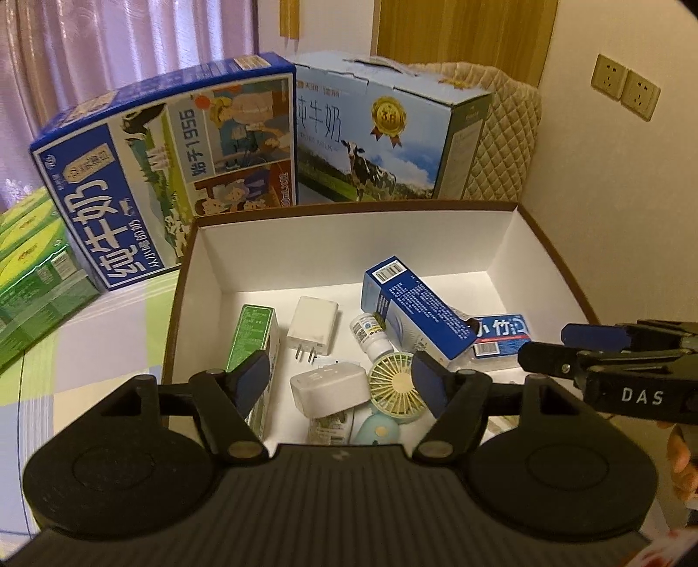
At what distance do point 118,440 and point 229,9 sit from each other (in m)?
1.315

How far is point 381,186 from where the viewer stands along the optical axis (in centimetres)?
40.1

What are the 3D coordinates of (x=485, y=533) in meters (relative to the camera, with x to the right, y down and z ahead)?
(0.023, 0.041, 0.036)

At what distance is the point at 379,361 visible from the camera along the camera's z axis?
0.934 feet

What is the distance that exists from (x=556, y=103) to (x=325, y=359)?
2.644ft

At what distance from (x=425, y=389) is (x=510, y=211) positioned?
11.15 inches

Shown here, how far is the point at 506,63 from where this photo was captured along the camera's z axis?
0.530 meters

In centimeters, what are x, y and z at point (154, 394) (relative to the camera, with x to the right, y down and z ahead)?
(-5.2, 3.3, 7.6)

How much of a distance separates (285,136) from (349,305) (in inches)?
7.81

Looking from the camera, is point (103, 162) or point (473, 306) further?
point (473, 306)

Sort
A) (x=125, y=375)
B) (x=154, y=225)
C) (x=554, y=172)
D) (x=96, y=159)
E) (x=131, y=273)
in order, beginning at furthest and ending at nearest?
(x=554, y=172) > (x=131, y=273) > (x=154, y=225) > (x=125, y=375) > (x=96, y=159)

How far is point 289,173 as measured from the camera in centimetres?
35.7

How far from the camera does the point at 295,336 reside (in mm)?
305

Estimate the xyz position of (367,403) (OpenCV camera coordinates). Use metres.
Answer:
(0.025, 0.116, 0.284)

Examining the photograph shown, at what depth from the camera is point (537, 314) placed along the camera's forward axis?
306 millimetres

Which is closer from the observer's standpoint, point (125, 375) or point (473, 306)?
point (125, 375)

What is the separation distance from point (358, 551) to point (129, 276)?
42.3 centimetres

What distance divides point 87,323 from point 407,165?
1.451ft

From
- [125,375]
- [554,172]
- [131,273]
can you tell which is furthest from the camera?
[554,172]

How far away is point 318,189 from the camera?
49.6 centimetres

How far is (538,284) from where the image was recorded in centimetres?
30.3

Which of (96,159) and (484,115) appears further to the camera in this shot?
(484,115)

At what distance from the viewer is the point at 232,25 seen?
0.876 m
